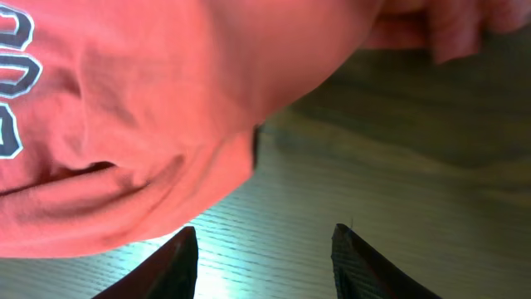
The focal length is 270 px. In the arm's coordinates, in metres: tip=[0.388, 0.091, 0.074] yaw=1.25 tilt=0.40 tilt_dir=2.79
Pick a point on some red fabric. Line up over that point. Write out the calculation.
Red fabric: pixel (170, 73)
Where the gripper would land: (261, 197)
Error right in the picture ≈ -0.054 m
Error up in the picture ≈ 0.076 m
Picture right, in the arm's axes = (cos(yaw), sin(yaw)) = (cos(1.25), sin(1.25)) = (0.315, 0.949)
Picture up, in the arm's axes = (-sin(yaw), cos(yaw)) = (-0.949, 0.315)
Move = error right * picture right + error up * picture up = -0.054 * (0.315, 0.949) + 0.076 * (-0.949, 0.315) = (-0.089, -0.027) m
New position = tip + move = (0.388, 0.091) + (-0.089, -0.027) = (0.299, 0.064) m
Distance to move = sqrt((-0.089)^2 + (-0.027)^2) = 0.093 m
Already lined up (within 0.02 m)? 0.093 >= 0.02, so no
